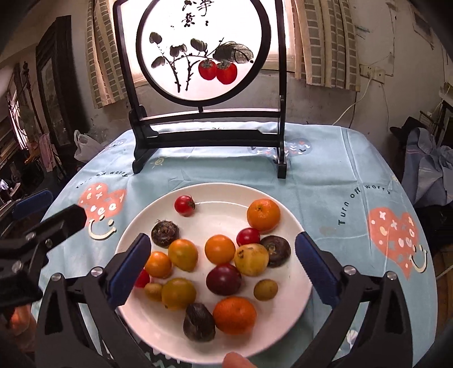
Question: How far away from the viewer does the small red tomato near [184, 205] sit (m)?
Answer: About 0.259 m.

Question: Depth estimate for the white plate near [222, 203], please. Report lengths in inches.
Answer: I'd say 10.9 in.

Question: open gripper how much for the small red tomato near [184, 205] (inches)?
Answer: It's about 1.3 in across.

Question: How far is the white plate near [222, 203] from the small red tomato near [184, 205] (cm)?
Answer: Best guess: 6.0 cm.

